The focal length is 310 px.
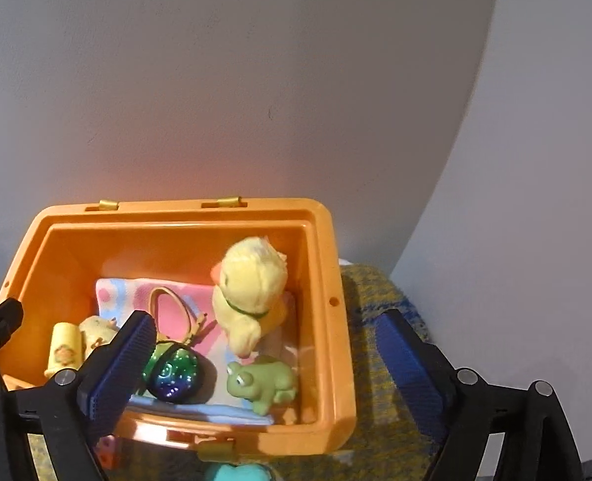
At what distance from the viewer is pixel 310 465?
0.228 m

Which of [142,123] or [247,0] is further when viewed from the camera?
[142,123]

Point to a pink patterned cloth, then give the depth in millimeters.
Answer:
(172, 321), 285 millimeters

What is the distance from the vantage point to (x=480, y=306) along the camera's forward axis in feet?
0.869

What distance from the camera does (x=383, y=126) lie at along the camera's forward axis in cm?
27.1

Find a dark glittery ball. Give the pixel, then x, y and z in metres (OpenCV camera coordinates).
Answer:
(176, 373), at (-0.101, 0.117, 0.232)

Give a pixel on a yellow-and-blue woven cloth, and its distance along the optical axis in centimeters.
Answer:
[364, 286], 36.9 centimeters

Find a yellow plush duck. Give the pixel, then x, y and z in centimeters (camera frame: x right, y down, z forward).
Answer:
(252, 292), at (-3.1, 3.7, 21.3)

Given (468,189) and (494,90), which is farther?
(468,189)

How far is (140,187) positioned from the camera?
0.945 ft

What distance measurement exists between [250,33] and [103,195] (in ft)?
0.765

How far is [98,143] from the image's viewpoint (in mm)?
238

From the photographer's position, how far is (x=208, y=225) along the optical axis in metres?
0.234

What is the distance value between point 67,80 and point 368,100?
0.275 metres

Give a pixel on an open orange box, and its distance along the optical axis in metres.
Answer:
(330, 266), 0.204 metres

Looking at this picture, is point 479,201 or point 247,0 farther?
point 479,201

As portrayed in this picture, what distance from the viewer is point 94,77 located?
18.8 cm

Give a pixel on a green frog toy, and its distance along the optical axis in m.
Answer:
(261, 379), 0.230 m

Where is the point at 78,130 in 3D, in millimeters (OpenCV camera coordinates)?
(-207, -104, 223)

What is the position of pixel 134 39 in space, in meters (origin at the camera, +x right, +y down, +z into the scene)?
(-0.123, -0.157, 0.174)

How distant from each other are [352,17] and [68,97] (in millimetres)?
256

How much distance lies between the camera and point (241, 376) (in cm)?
22.7

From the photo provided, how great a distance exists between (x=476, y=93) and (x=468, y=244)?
0.159 meters
